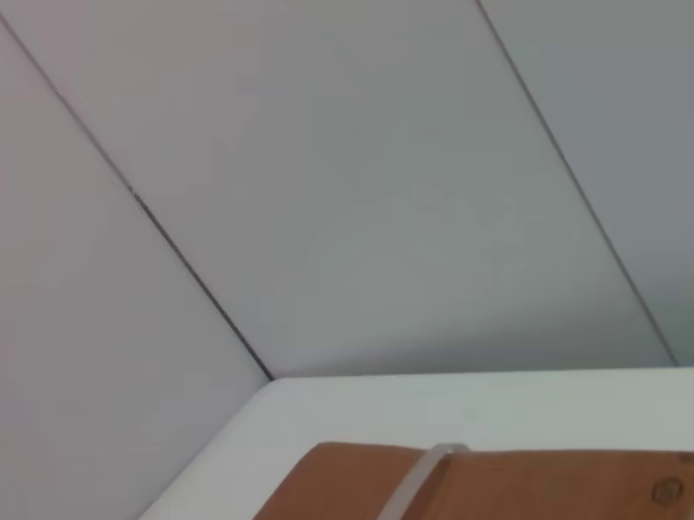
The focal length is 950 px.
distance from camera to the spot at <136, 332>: 0.953 m
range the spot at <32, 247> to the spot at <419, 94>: 0.430 m
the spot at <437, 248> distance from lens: 0.743 m
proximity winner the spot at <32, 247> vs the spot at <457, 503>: The spot at <457, 503>
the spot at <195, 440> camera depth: 0.984 m
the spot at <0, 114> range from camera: 0.887 m
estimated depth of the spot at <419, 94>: 0.654 m
